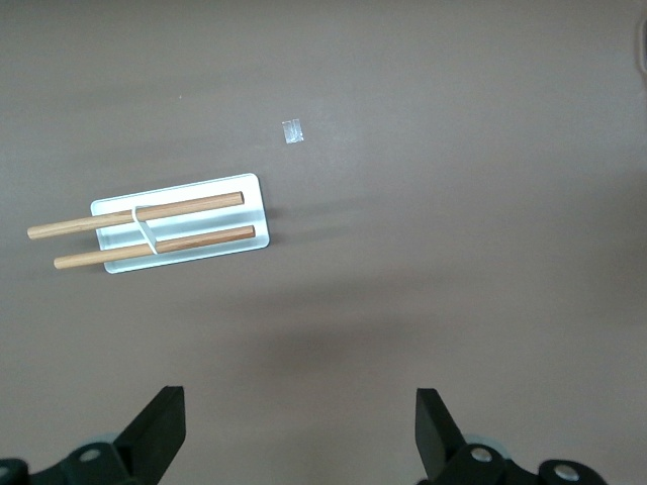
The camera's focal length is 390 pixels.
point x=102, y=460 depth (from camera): 10.1 cm
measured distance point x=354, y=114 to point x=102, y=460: 50.9 cm
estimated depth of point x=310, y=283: 56.7 cm
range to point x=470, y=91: 53.9 cm
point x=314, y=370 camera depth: 58.3 cm
